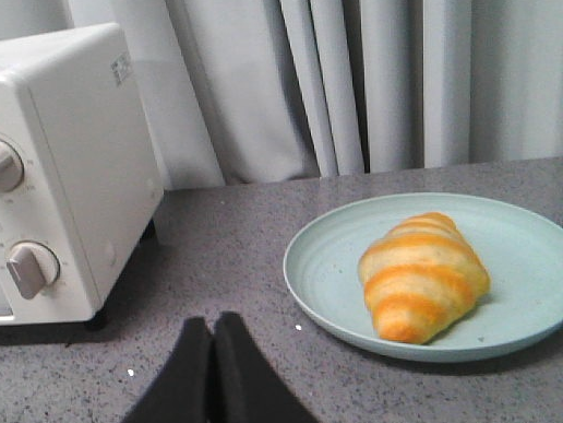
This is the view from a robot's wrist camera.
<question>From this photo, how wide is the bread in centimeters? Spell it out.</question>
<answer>eight centimetres</answer>
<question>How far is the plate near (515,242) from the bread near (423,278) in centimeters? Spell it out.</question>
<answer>twelve centimetres</answer>
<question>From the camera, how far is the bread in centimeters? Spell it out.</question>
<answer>thirty-four centimetres</answer>
